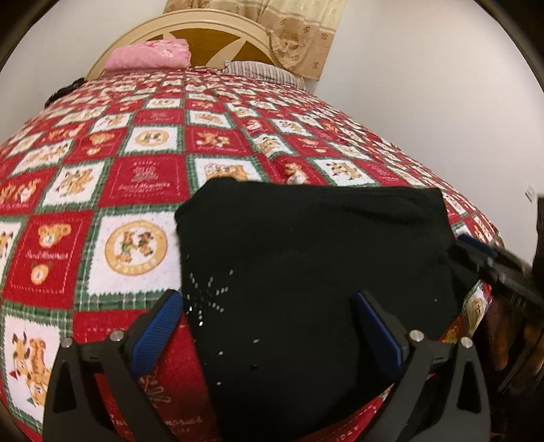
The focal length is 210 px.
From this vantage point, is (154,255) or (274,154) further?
(274,154)

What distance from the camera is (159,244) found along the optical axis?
14.1cm

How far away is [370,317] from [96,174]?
0.280m

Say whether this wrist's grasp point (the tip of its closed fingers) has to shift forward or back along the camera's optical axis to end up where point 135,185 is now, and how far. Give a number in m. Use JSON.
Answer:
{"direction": "forward", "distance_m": 0.046}

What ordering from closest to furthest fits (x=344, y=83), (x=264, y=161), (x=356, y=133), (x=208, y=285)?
(x=208, y=285) < (x=264, y=161) < (x=356, y=133) < (x=344, y=83)

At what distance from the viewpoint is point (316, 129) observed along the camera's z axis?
468 mm

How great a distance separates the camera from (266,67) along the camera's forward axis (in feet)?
3.861

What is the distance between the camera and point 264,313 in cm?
11.0

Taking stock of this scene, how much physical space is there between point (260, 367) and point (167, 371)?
5.0 cm

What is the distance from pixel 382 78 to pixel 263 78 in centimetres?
111.9

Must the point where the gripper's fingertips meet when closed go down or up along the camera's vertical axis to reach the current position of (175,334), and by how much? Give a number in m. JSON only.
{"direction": "down", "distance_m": 0.023}

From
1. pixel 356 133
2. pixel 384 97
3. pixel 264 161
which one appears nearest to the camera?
pixel 264 161

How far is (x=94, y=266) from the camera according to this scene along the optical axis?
0.110 meters

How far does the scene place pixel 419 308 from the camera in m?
0.117

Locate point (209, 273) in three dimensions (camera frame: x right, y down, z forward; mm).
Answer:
(-34, 25, 121)

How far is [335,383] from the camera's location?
0.083 m

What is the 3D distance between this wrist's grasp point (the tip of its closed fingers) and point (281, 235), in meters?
0.035

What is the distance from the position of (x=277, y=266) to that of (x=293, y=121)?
0.436m

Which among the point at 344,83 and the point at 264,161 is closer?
the point at 264,161

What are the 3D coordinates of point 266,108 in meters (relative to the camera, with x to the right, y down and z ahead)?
(0.002, -0.342, 0.503)

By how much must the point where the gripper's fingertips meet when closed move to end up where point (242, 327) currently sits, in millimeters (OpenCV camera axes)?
(-12, 16, -27)

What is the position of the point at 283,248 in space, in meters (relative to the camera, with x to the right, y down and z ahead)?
(0.012, 0.010, 0.136)

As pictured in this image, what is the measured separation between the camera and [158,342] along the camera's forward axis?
3.11 inches

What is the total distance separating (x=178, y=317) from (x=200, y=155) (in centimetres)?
20.3

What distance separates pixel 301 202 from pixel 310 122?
445mm

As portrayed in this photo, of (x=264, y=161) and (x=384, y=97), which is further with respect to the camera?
(x=384, y=97)

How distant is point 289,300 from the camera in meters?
0.116
